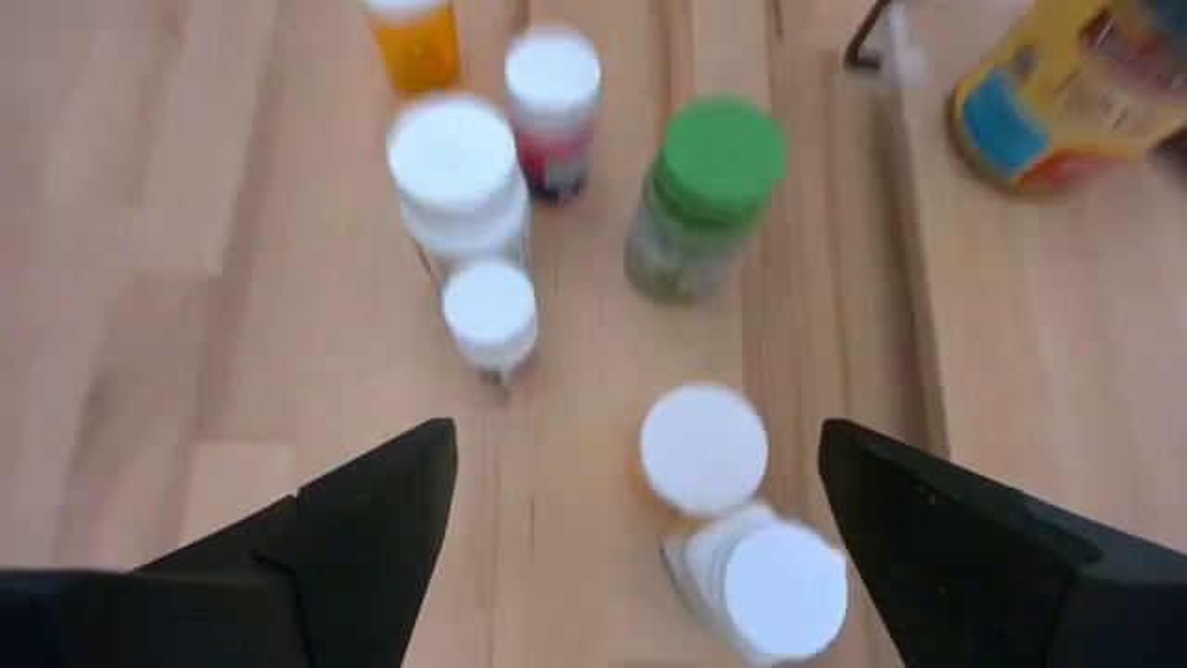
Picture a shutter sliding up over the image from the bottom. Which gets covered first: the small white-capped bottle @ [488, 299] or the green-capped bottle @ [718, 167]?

The small white-capped bottle

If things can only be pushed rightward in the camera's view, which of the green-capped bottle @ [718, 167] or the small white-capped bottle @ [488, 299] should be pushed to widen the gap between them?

The green-capped bottle

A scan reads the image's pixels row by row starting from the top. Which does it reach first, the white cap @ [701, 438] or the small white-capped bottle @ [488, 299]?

The small white-capped bottle

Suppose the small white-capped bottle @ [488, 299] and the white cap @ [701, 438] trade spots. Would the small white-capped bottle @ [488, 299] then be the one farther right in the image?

Yes

